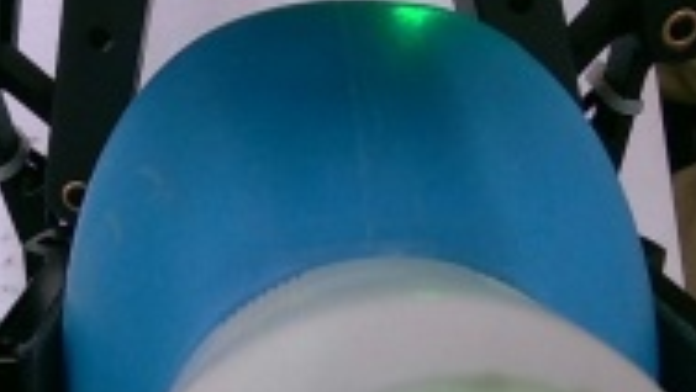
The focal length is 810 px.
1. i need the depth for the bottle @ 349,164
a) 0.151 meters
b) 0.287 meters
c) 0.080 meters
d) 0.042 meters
c
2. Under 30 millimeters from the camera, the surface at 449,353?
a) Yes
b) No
b
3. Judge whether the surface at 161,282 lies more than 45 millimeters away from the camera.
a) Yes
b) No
a
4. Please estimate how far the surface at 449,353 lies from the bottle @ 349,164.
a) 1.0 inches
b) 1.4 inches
a
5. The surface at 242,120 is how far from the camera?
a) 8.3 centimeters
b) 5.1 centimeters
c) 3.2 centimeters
a
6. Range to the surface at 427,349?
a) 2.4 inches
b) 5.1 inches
a
